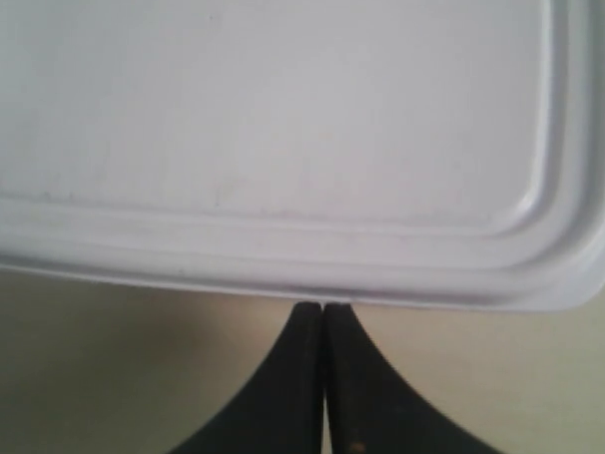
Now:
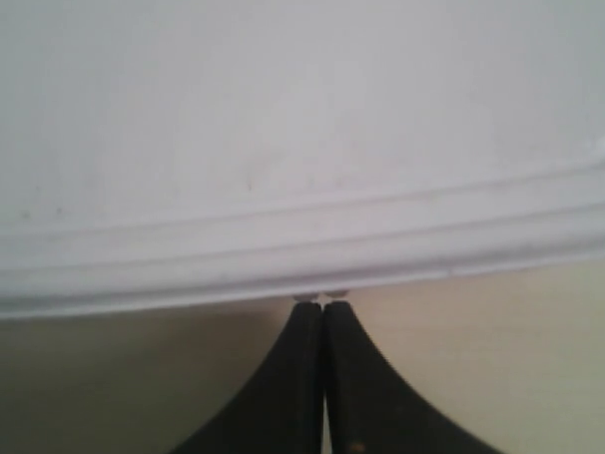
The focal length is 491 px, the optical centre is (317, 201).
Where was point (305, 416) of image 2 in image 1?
on the gripper
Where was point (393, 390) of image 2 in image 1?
on the gripper
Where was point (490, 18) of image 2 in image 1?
out of view
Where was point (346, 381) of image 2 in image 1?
on the gripper
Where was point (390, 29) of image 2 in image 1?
out of view
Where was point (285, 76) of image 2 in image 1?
out of view
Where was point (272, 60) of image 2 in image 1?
out of view
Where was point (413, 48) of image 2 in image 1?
out of view
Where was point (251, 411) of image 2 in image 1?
on the gripper
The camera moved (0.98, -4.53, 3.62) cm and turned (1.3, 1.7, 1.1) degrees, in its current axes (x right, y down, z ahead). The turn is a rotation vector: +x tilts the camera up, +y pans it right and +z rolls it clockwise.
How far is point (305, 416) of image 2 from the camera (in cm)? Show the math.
Same point in image 1: it moves with the camera, so can't triangulate
Estimated depth: about 7.1 cm
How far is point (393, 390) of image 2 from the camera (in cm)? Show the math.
Same point in image 1: it moves with the camera, so can't triangulate
Estimated depth: about 7.8 cm
